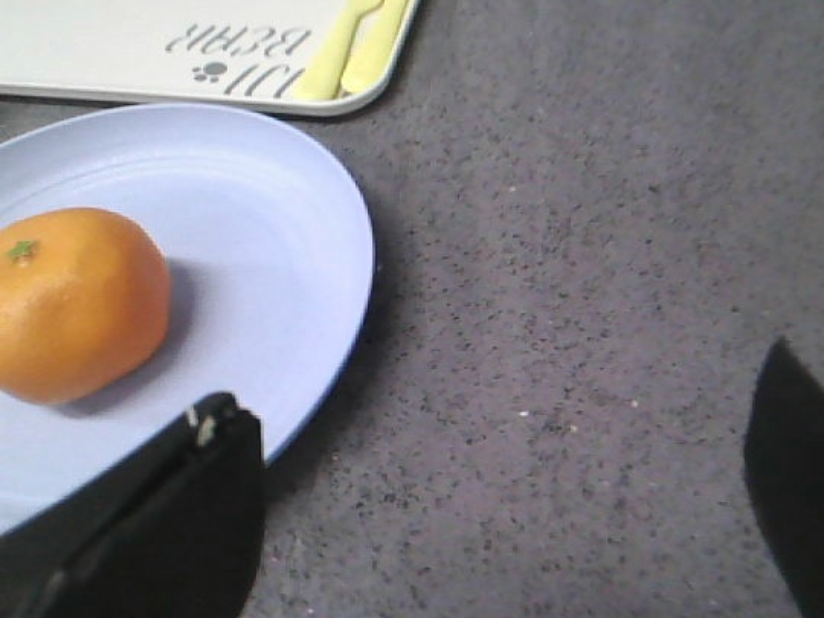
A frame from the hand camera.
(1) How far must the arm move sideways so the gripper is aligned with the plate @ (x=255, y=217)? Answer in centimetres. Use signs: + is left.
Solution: 11.1
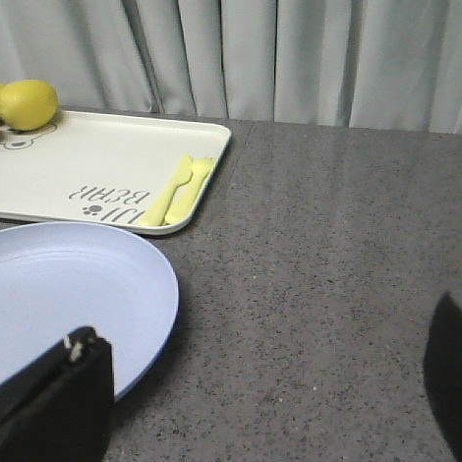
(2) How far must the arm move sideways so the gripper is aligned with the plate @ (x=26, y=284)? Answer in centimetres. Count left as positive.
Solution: 19.9
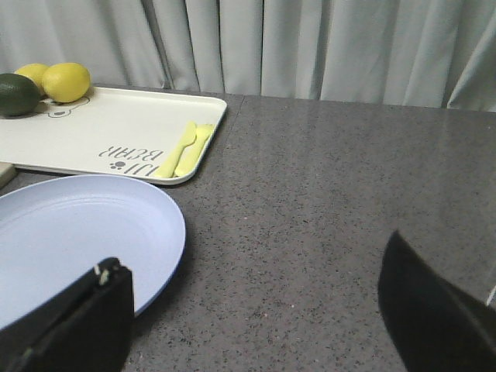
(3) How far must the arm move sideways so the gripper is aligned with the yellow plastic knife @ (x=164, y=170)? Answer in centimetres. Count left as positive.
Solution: 11.1
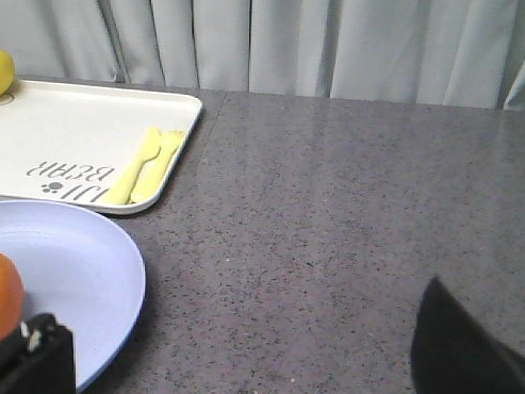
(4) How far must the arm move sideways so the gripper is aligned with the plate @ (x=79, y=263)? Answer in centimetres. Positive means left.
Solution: 12.3
